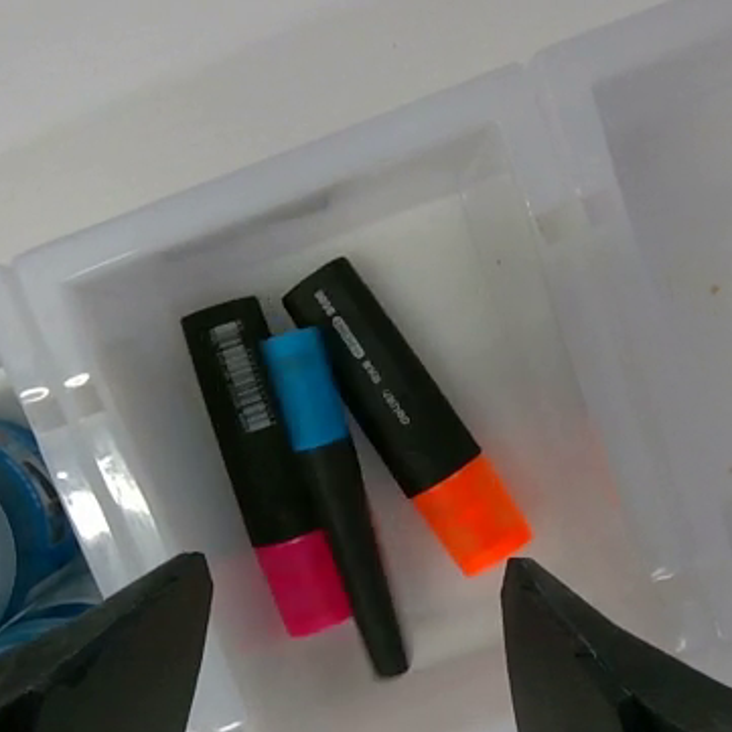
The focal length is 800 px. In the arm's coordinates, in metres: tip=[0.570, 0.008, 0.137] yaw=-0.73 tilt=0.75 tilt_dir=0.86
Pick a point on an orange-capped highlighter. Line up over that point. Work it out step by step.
Orange-capped highlighter: pixel (402, 412)
Going straight down, the gripper lands at: (371, 495)
Error right in the picture ≈ 0.009 m
Error up in the picture ≈ 0.026 m
Picture right, in the arm's axes = (cos(yaw), sin(yaw)) = (cos(-0.73), sin(-0.73)) = (0.745, -0.667)
Picture up, in the arm's axes = (-sin(yaw), cos(yaw)) = (0.667, 0.745)
Move = error right * picture right + error up * picture up = 0.009 * (0.745, -0.667) + 0.026 * (0.667, 0.745) = (0.024, 0.013) m
Target = tip + move = (0.570, 0.008) + (0.024, 0.013) = (0.594, 0.021) m
Length of the move = sqrt(0.024^2 + 0.013^2) = 0.027 m
Lined up to begin with (within 0.02 m)? 0.027 >= 0.02, so no
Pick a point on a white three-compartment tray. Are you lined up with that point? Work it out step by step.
White three-compartment tray: pixel (692, 250)
Going straight down, the gripper lands at: (371, 495)
Error right in the picture ≈ 0.100 m
Error up in the picture ≈ 0.076 m
Picture right, in the arm's axes = (cos(yaw), sin(yaw)) = (cos(-0.73), sin(-0.73)) = (0.745, -0.667)
Picture up, in the arm's axes = (-sin(yaw), cos(yaw)) = (0.667, 0.745)
Move = error right * picture right + error up * picture up = 0.100 * (0.745, -0.667) + 0.076 * (0.667, 0.745) = (0.125, -0.010) m
Target = tip + move = (0.570, 0.008) + (0.125, -0.010) = (0.695, -0.002) m
Length of the move = sqrt(0.125^2 + (-0.010)^2) = 0.125 m
Lined up (within 0.02 m)? 0.125 >= 0.02, so no
